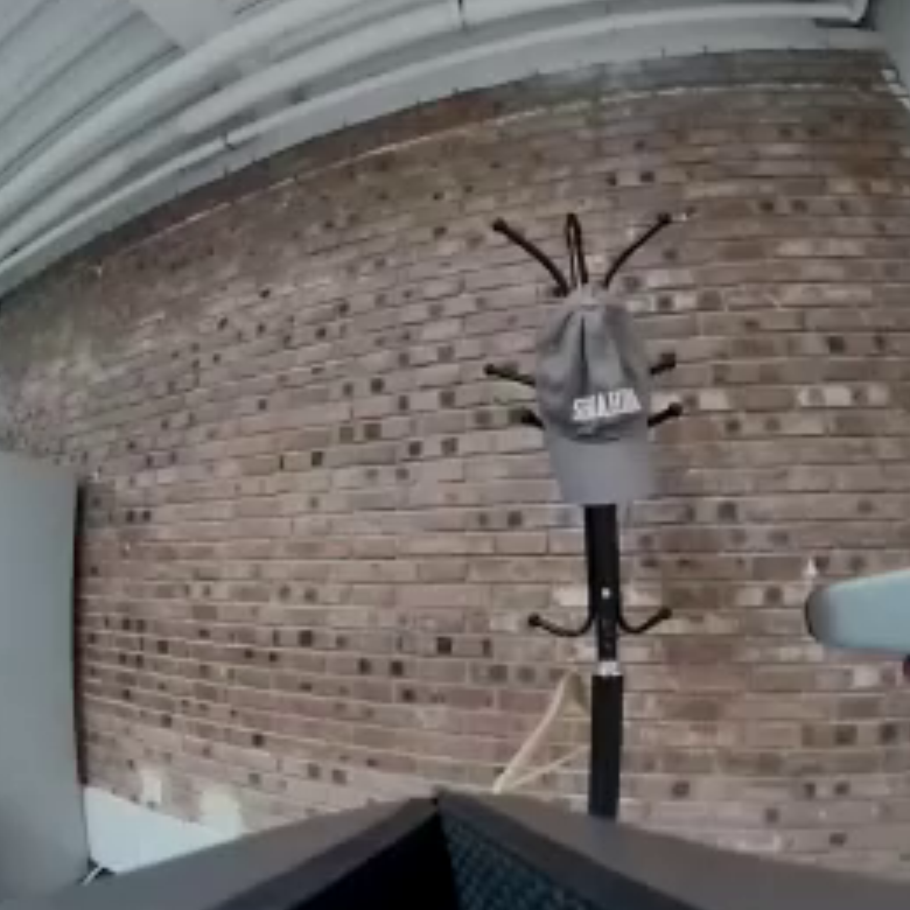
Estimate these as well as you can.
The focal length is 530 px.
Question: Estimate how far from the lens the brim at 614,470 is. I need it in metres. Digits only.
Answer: 0.64

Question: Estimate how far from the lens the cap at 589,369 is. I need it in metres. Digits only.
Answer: 0.62

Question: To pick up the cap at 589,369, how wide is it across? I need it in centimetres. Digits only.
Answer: 14

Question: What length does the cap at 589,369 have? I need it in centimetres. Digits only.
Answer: 27

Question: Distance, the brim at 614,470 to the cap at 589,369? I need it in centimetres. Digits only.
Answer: 13

